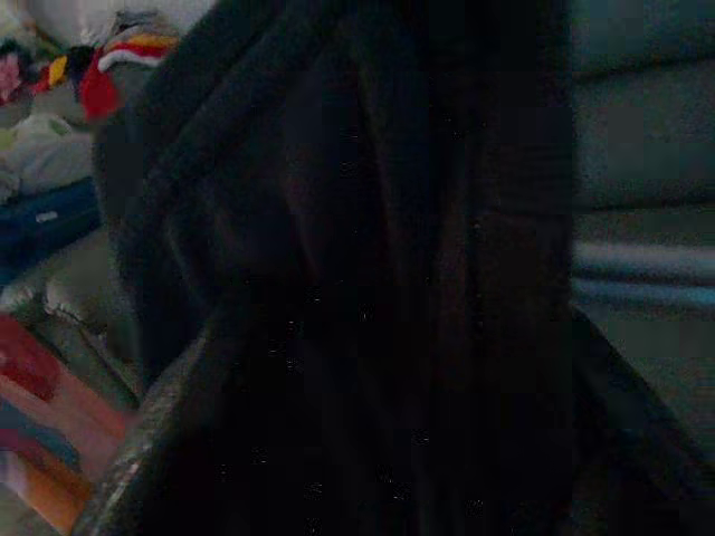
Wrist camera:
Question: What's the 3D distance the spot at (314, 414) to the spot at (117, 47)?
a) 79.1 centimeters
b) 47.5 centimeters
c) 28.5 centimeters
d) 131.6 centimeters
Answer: d

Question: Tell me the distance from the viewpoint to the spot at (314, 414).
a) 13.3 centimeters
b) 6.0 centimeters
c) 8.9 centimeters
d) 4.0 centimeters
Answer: c

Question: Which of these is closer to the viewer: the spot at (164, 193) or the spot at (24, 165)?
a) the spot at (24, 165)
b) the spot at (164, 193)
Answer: b

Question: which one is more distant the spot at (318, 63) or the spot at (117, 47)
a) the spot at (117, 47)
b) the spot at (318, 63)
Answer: a

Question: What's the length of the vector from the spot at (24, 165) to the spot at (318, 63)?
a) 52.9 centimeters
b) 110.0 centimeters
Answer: b

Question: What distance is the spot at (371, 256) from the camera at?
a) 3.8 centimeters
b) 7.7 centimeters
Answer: b

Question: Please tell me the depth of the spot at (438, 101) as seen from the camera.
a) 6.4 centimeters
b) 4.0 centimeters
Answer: a

